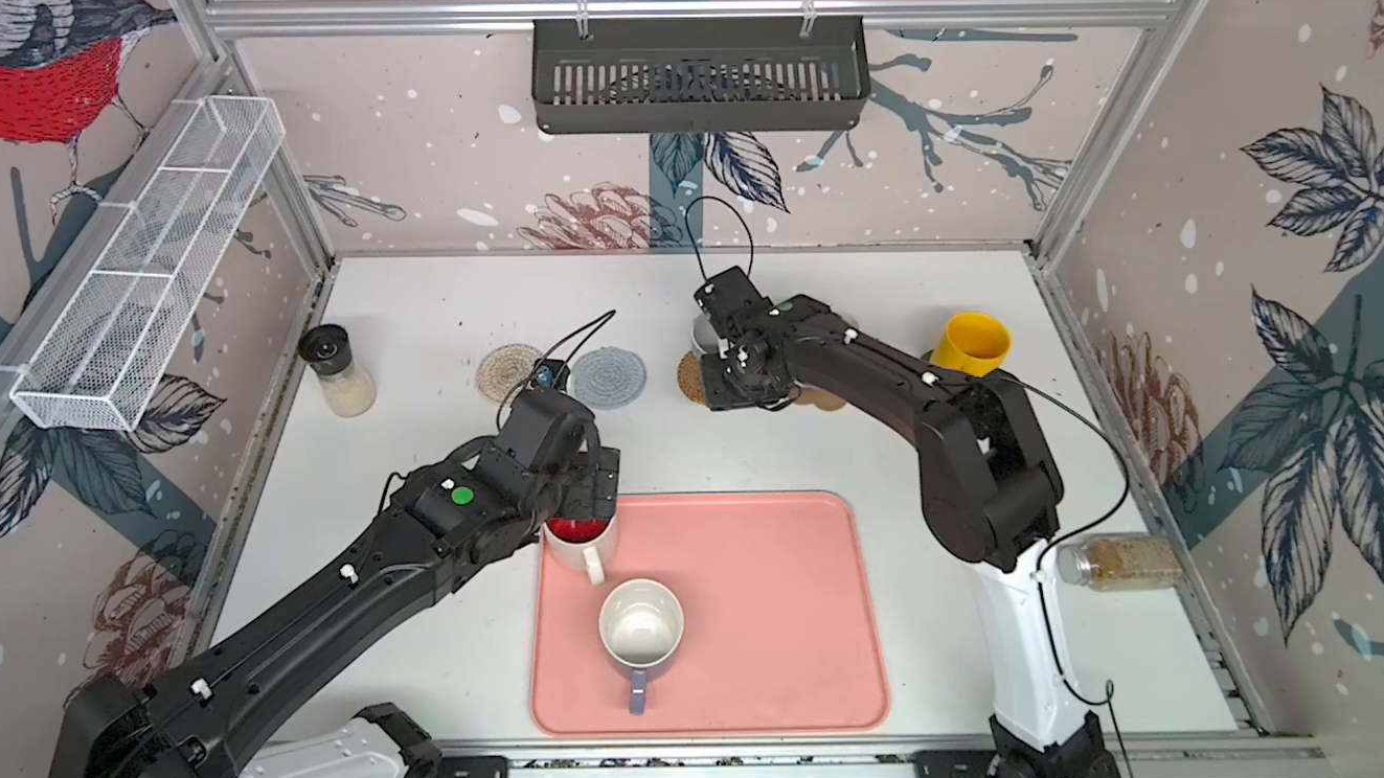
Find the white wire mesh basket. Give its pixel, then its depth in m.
(228, 142), 0.938 m
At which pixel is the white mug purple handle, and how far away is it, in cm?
(640, 624), 84.6 cm
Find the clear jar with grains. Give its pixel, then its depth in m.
(1130, 562), 0.850 m
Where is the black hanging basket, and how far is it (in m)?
(695, 77), 1.073 m
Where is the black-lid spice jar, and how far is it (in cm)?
(325, 349), 97.4 cm
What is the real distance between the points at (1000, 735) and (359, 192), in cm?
108.1
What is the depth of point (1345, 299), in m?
0.71
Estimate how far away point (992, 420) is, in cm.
60.7
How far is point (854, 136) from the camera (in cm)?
112.7
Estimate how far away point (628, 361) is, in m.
1.09
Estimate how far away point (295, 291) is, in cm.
123.1
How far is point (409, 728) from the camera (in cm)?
68.1
